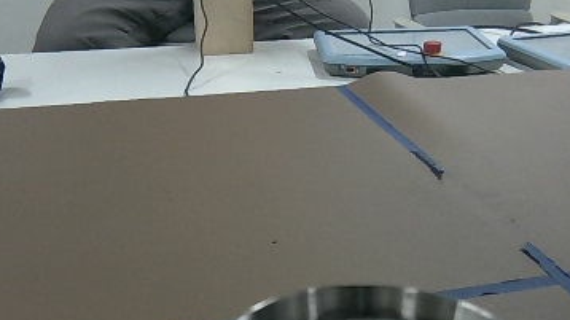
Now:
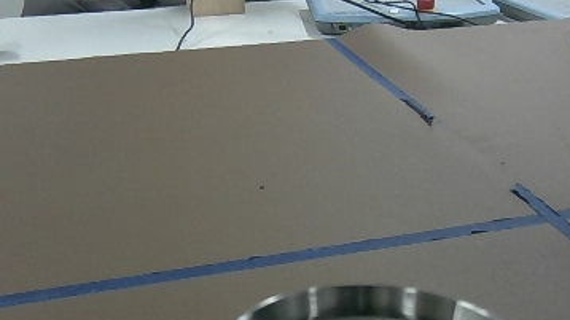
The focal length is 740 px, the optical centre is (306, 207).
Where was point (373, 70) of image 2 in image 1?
[382, 120]
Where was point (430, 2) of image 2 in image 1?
[437, 46]
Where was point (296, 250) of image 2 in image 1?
hidden
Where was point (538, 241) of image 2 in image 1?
[549, 304]
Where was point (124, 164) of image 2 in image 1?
[138, 215]
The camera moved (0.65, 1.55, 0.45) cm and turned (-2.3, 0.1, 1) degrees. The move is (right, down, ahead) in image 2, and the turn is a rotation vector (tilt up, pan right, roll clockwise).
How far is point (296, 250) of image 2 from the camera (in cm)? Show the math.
In image 1: hidden, so can't triangulate
Depth: about 37.8 cm
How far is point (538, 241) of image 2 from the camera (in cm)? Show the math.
In image 1: (549, 304)
Lens distortion: small
Corrected for the turn = (549, 304) rotated by (2.3, -0.1, -1) degrees = (548, 270)
Shift in y = 270 - 241 = 29 px
Pixels from centre = 270 - 207 = 63 px
Depth = (focal length * move down - pixels from centre * move ahead) / shift = (740 * 1.55 - 63 * 0.45) / 29 = (1147 - 28.35) / 29 = 1118.65 / 29 = 38.6 cm
